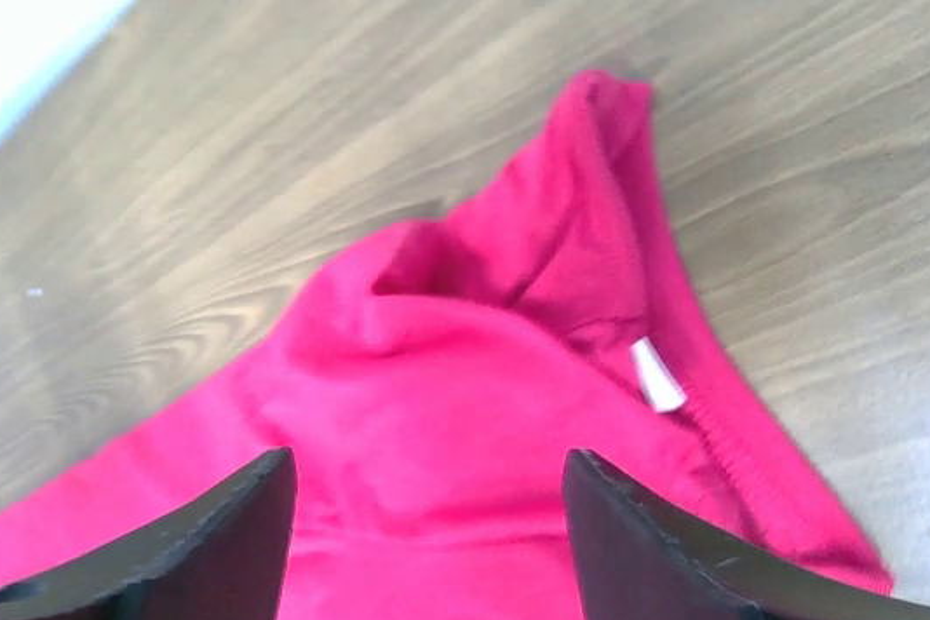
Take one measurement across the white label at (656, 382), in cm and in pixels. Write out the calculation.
True size ≈ 3.0 cm
Endpoints: (632, 345), (674, 409)
Size in the image = sqrt((674 - 632)^2 + (409 - 345)^2) = 77 px
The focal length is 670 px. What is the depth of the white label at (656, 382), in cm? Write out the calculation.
Distance from the camera = focal length * true size / size in the image = 670 * 3.0 / 77 = 26.1 cm
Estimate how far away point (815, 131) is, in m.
0.241
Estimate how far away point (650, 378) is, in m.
0.259
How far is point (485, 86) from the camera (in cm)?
30.1
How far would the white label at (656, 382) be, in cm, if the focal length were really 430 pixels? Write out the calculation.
Distance from the camera = focal length * true size / size in the image = 430 * 3.0 / 77 = 16.8 cm
